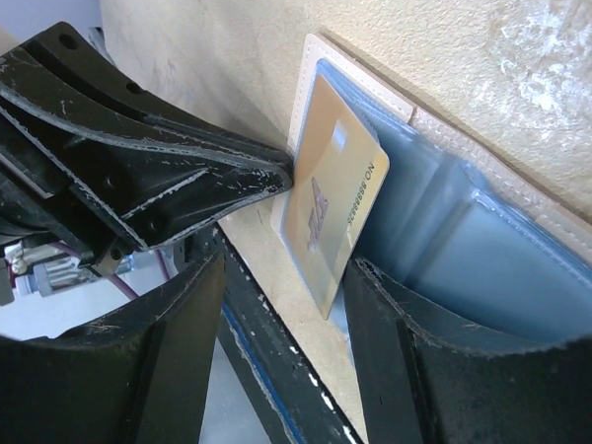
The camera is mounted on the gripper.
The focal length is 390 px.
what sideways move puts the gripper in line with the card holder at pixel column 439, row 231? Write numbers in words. Right: two inches.
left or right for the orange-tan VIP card Right.
